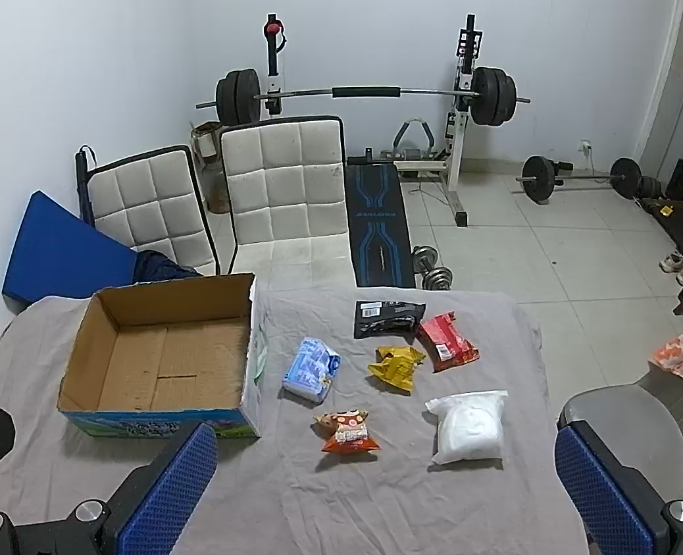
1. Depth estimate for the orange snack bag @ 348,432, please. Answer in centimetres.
roughly 53.4 centimetres
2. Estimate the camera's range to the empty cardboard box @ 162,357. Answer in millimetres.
roughly 686 millimetres
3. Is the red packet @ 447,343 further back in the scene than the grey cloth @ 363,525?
yes
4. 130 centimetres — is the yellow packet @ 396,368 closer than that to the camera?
yes
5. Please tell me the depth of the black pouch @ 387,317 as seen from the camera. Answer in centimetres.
roughly 71.1 centimetres
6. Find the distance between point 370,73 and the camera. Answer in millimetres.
roughly 2050 millimetres
